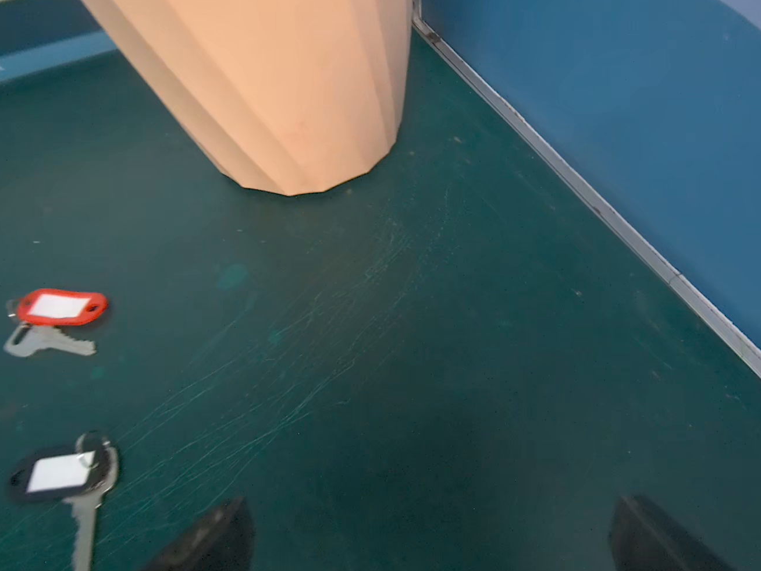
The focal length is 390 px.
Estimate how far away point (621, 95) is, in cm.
25.6
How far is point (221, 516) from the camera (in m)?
0.08
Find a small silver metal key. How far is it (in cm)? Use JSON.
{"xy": [31, 339], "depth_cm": 23.9}
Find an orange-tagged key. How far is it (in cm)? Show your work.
Location: (47, 307)
Edges: (17, 306), (105, 309)
Span in the image = √((105 - 17)² + (309 - 306)²) = 88 px
Real span ≈ 5.5 cm
Depth = focal length · real span / span in the image = 390 · 5.5 / 88 = 24.4 cm
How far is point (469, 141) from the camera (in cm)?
33.2
